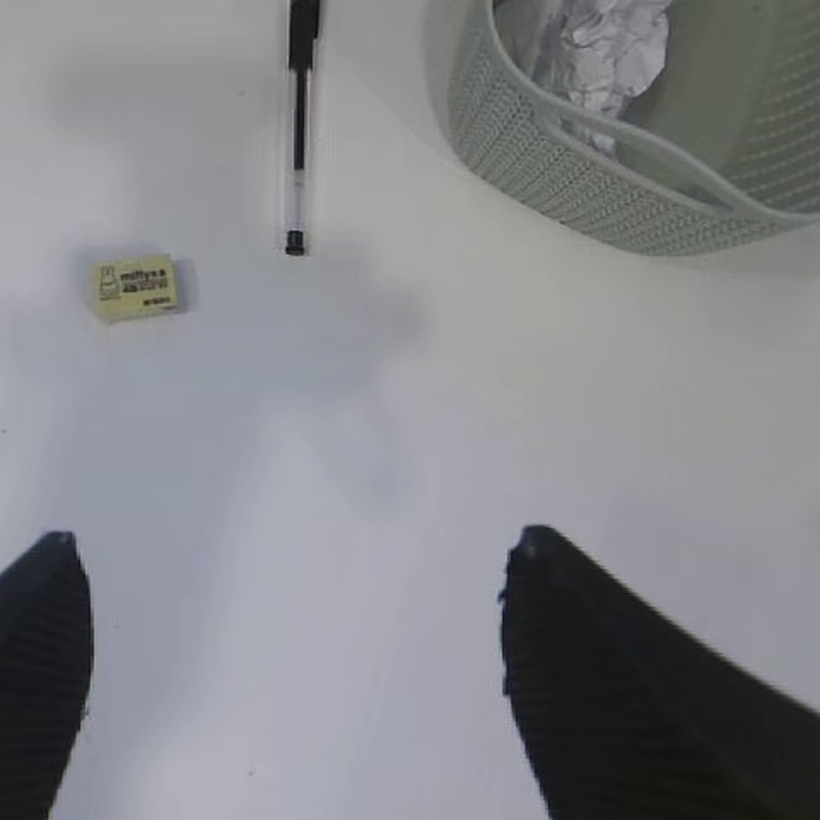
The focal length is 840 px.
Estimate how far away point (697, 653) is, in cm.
8.4
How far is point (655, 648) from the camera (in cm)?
8.5
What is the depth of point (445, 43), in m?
0.38
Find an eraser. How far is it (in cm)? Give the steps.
Location: (134, 289)
Endpoints: (94, 294), (177, 282)
Apparent size = sqrt((177 - 94)^2 + (294 - 282)^2) = 84 px
Physical size: about 3.2 cm
Depth = focal length * physical size / apparent size = 840 * 3.2 / 84 = 32.0 cm
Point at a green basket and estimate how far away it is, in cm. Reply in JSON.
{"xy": [658, 204], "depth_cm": 29.8}
